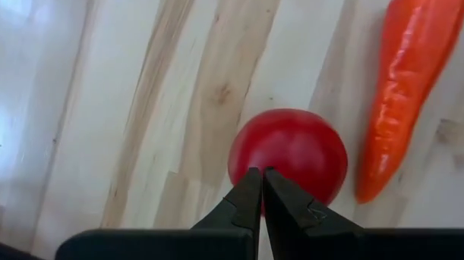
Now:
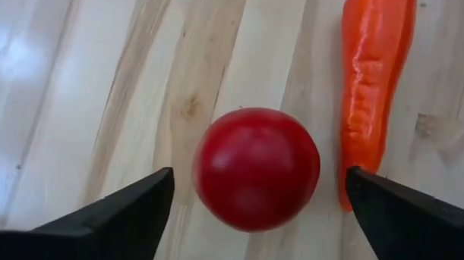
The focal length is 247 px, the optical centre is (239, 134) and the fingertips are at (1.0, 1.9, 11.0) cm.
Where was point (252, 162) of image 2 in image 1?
[288, 164]
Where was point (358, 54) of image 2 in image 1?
[397, 61]
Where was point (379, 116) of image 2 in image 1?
[406, 125]
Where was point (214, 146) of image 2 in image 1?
[252, 145]
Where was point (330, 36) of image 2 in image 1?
[367, 33]
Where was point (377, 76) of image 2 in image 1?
[412, 86]
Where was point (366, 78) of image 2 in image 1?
[400, 87]
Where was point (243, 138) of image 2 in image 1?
[279, 140]
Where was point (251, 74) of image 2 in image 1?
[284, 67]
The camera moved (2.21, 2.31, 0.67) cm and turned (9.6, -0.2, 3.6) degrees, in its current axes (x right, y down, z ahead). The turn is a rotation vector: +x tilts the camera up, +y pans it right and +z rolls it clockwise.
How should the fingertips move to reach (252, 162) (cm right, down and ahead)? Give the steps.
In image 1: (288, 164)
Lens distortion: small
With the camera's turn undone = (288, 164) rotated by (-9.6, 0.2, -3.6) degrees = (294, 204)
Disparity in x = 294 − 252 = 42 px
Pixels from centre = 294 − 239 = 55 px
Depth = (focal length × move right − pixels from centre × move ahead) / disparity = (247 × 2.21 − 55 × 0.67) / 42 = (545.87 − 36.85) / 42 = 509.02 / 42 = 12.1 cm
Right of the camera = (x − centre x) × depth / focal length = (252 − 239) × 12.1 / 247 = 0.6 cm
Down from the camera = (y − centre y) × depth / focal length = (162 − 134) × 12.1 / 247 = 1.4 cm
Offset = (right, down, depth) − fingertips = (0.6, 1.4, 12.1) − (1.0, 1.9, 11.0) = (-0.4, -0.5, 1.1) cm
Between the fingers? maybe
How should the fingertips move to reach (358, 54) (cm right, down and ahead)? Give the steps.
In image 1: (397, 61)
Lens distortion: small
With the camera's turn undone = (397, 61) rotated by (-9.6, 0.2, -3.6) degrees = (389, 95)
Disparity in y = 95 − 54 = 41 px
Pixels from centre = 95 − 134 = -39 px
Depth = (focal length × move down − pixels from centre × move ahead) / disparity = (247 × 2.31 − (-39) × 0.67) / 41 = (570.57 − (-26.13)) / 41 = 596.7 / 41 = 14.6 cm
Right of the camera = (x − centre x) × depth / focal length = (358 − 239) × 14.6 / 247 = 7.0 cm
Down from the camera = (y − centre y) × depth / focal length = (54 − 134) × 14.6 / 247 = -4.7 cm
Offset = (right, down, depth) − fingertips = (7.0, -4.7, 14.6) − (1.0, 1.9, 11.0) = (6.0, -6.6, 3.6) cm
Between the fingers? no
